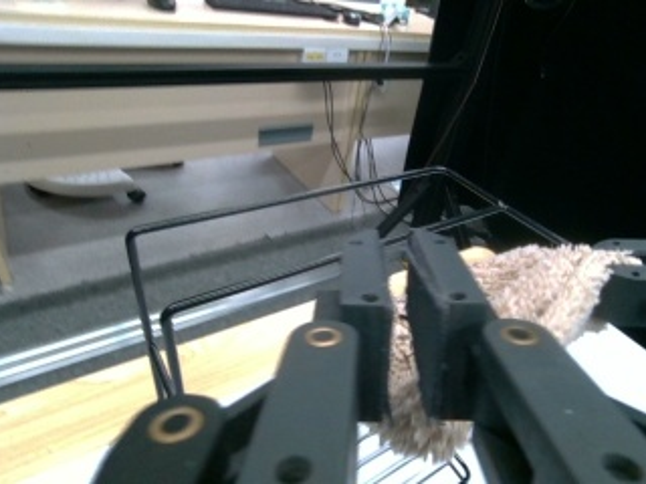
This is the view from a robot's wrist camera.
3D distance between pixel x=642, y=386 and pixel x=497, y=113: 1.11 m
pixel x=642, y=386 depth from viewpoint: 0.50 m
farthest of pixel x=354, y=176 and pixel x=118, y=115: pixel x=354, y=176
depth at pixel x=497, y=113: 1.41 m
